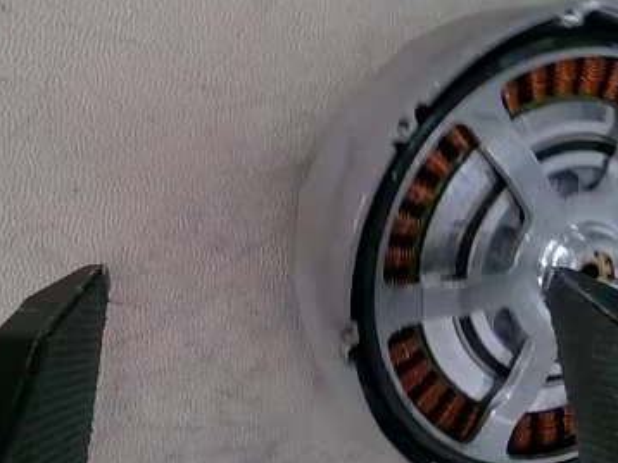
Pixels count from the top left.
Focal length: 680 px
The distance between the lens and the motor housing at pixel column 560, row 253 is 11.7 cm.
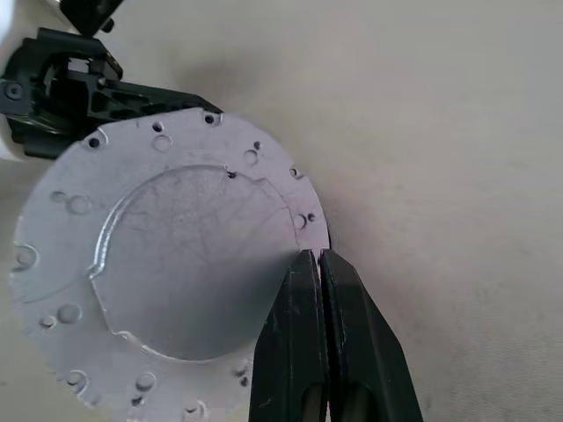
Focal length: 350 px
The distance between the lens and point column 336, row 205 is 16.9 cm.
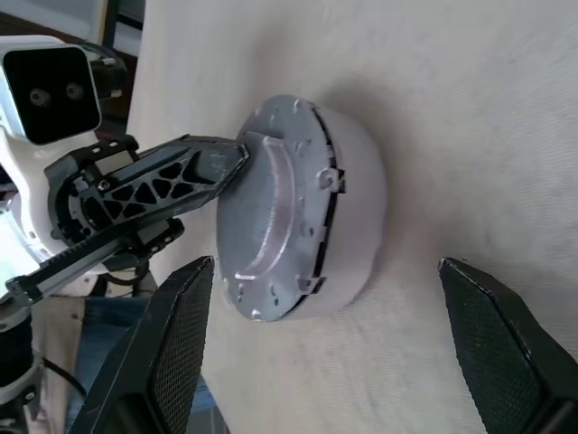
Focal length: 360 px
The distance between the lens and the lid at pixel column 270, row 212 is 11.8 cm.
